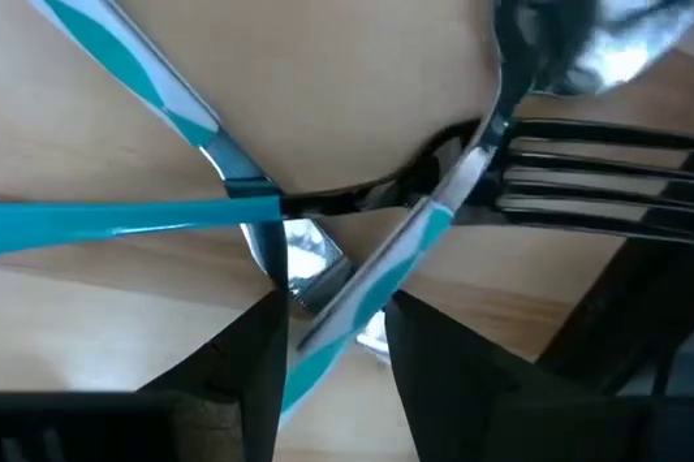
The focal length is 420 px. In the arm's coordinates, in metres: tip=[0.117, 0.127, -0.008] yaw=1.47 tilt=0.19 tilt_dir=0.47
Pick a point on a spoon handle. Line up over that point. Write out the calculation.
Spoon handle: at (371, 281)
Going straight down, the gripper lands at: (340, 307)
Gap right in the image ≈ 0.005 m
Gap up in the image ≈ 0.013 m
Image right, in the arm's axes = (cos(yaw), sin(yaw)) = (cos(1.47), sin(1.47)) = (0.101, 0.995)
Image up, in the arm's axes = (-sin(yaw), cos(yaw)) = (-0.995, 0.101)
Move = gap right * image right + gap up * image up = 0.005 * (0.101, 0.995) + 0.013 * (-0.995, 0.101) = (-0.012, 0.006) m
New position = tip + move = (0.117, 0.127) + (-0.012, 0.006) = (0.105, 0.133) m
Distance to move = sqrt((-0.012)^2 + 0.006^2) = 0.013 m
Lined up already (within 0.02 m)? 0.013 < 0.02, so yes
